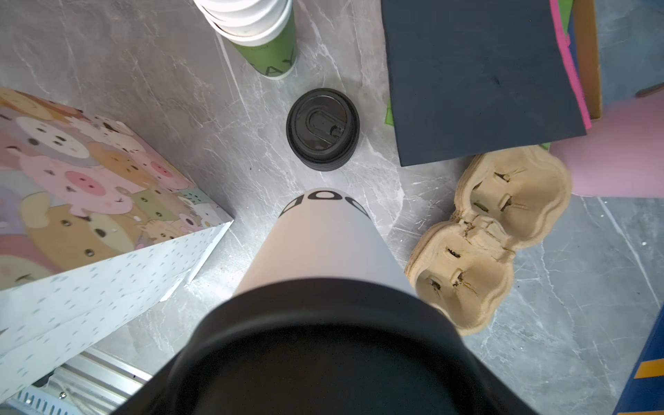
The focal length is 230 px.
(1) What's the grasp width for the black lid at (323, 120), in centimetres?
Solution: 8.6
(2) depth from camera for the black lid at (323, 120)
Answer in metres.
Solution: 0.267
